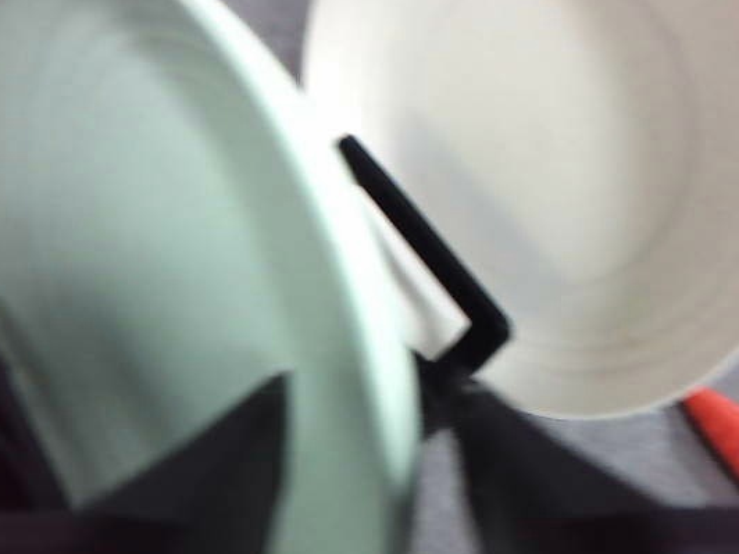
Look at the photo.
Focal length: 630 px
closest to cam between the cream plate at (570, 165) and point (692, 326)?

point (692, 326)

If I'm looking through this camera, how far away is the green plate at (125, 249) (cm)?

19.0 centimeters

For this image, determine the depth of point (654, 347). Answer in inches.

8.0 inches

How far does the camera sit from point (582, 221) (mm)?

225 millimeters

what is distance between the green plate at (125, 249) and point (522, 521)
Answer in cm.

14.4 centimeters

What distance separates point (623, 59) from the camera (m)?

0.196 meters

